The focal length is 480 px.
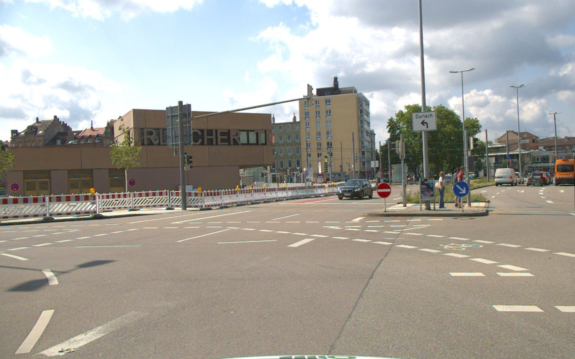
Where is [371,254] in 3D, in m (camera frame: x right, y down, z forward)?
(1.58, 1.47, 9.61)

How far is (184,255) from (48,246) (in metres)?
4.41

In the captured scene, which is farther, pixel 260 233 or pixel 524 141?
pixel 524 141

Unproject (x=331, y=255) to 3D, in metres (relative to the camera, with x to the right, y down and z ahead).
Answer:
(0.77, 1.50, 9.58)

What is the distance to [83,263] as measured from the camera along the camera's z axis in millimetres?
9175

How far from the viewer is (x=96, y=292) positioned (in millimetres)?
6646

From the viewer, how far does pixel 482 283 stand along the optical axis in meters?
6.82

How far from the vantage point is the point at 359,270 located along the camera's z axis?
25.9 feet

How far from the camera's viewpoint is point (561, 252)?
9.33m

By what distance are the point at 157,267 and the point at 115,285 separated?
51.2 inches

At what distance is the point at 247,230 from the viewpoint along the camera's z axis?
1447 cm

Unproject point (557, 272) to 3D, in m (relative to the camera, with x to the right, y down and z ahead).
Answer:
(4.10, 1.42, 7.49)

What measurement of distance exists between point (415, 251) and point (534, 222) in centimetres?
710

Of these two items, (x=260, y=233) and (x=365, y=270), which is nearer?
(x=365, y=270)

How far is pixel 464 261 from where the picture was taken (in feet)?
27.8

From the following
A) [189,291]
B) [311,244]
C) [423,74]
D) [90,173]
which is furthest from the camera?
[90,173]

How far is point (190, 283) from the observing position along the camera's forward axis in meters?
7.08

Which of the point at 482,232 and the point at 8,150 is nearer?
the point at 482,232

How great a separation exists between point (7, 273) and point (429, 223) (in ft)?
38.2

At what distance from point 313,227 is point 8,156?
2393 cm

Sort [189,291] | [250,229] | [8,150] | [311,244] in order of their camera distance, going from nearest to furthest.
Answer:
[189,291]
[311,244]
[250,229]
[8,150]

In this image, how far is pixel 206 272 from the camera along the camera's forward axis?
7939 millimetres

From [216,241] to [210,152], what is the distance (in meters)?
31.9
